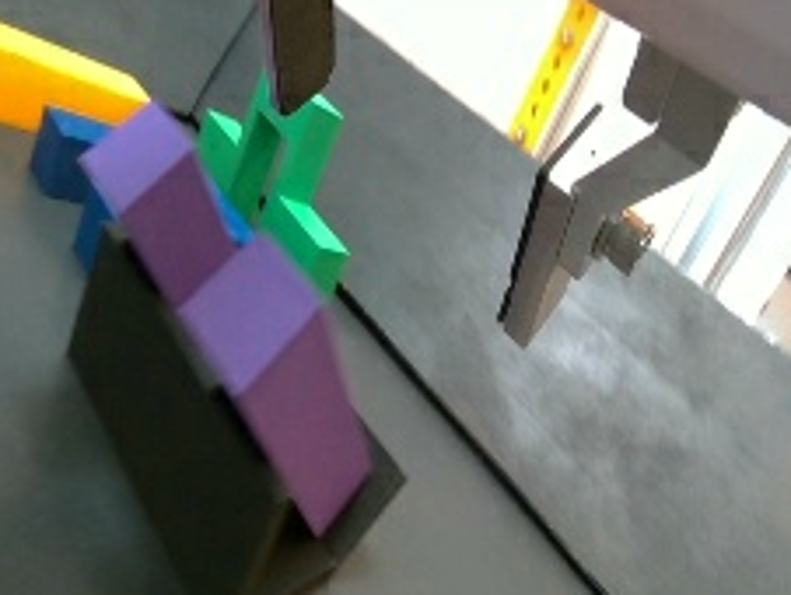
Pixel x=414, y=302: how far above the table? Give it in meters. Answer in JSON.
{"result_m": 0.031}
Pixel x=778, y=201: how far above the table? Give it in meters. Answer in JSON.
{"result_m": 0.220}
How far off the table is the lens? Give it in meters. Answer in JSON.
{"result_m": 0.147}
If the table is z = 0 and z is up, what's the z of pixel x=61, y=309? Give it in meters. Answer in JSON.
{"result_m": 0.000}
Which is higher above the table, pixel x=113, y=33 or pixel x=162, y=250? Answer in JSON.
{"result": "pixel x=162, y=250"}
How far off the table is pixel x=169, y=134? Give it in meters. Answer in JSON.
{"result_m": 0.092}
